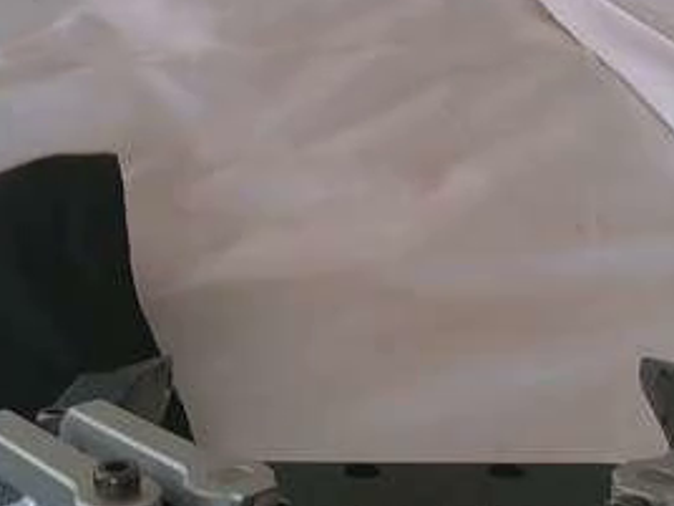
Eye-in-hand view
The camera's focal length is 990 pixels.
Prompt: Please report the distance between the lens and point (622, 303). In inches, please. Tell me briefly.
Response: From the lens, point (622, 303) is about 11.3 in away.

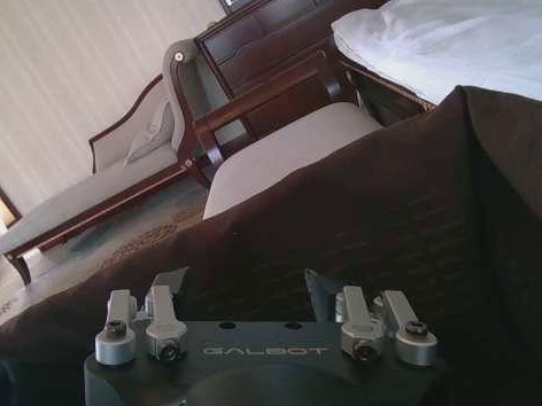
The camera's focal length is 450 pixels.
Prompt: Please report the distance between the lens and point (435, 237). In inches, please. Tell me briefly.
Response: From the lens, point (435, 237) is about 11.4 in away.

